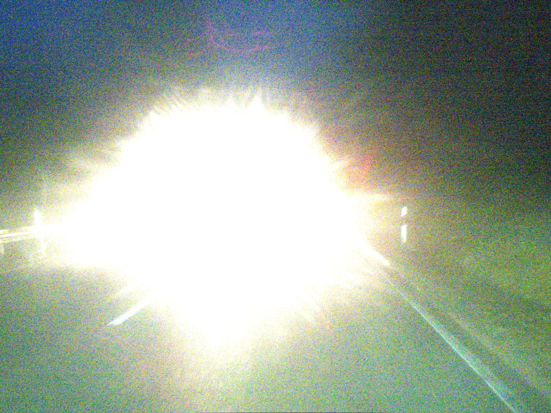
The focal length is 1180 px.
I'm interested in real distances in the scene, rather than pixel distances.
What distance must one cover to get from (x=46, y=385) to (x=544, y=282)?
9.05 meters

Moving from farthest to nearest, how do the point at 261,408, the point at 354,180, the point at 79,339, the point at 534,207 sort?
the point at 354,180 > the point at 534,207 > the point at 79,339 > the point at 261,408

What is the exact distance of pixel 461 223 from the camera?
1166 inches

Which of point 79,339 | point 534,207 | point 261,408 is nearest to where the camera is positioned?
point 261,408

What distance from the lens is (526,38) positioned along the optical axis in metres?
28.2

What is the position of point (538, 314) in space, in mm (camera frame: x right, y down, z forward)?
(2853, 1165, 12781)

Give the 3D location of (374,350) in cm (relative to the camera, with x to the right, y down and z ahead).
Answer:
(92, 133, 1099)

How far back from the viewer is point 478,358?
10.6 m

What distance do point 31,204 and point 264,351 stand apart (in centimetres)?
1971

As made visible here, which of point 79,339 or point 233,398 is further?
point 79,339

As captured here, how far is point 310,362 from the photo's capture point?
10395 millimetres

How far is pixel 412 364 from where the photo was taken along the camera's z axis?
10.2 meters

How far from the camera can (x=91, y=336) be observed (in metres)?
11.7

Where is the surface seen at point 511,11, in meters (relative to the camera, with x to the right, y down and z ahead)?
(5.69, -4.68, 28.40)

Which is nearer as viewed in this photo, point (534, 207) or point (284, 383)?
point (284, 383)

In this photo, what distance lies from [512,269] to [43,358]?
387 inches

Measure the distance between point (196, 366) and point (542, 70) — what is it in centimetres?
2151

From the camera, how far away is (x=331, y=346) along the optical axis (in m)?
11.5

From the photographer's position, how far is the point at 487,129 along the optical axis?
4170 centimetres

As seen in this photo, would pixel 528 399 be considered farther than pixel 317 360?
No

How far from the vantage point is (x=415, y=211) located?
28.0 metres

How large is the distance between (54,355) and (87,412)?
2.62 meters

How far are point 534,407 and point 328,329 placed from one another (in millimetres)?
4606
